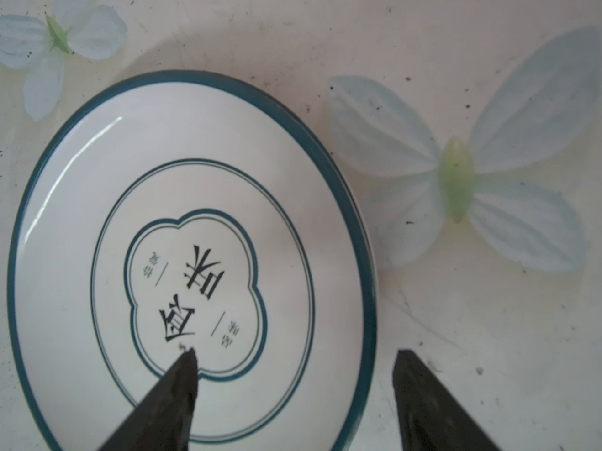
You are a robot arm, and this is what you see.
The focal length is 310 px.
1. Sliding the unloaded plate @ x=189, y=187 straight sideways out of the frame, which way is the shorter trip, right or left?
left
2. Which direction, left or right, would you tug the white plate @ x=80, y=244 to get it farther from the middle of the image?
left
